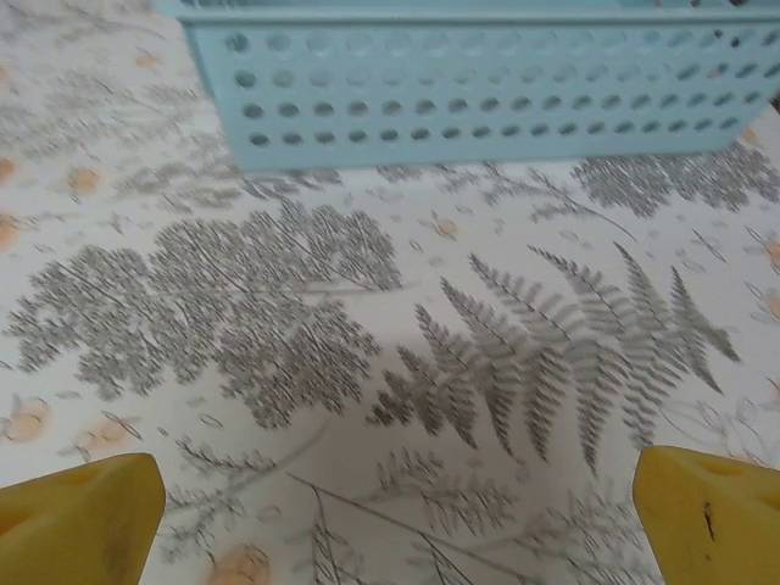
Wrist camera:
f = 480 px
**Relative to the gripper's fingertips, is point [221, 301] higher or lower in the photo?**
higher

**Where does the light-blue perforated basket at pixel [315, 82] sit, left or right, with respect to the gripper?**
left

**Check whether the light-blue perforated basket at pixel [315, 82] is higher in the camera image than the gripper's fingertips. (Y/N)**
Y

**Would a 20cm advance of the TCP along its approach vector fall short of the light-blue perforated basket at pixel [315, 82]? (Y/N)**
N

